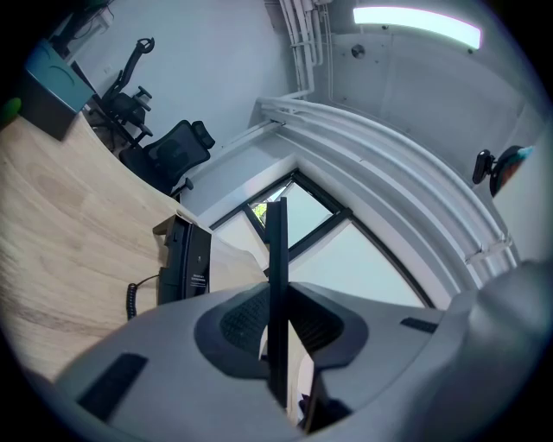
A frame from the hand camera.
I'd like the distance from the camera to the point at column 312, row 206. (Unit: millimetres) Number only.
1543
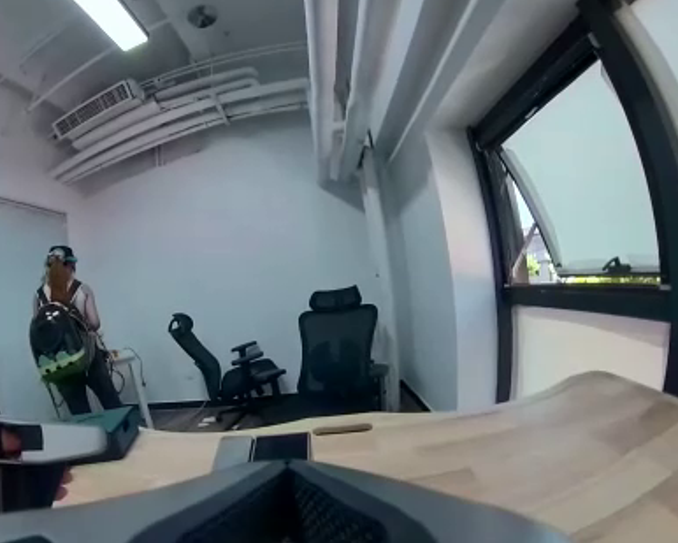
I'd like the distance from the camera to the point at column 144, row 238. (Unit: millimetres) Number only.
2166
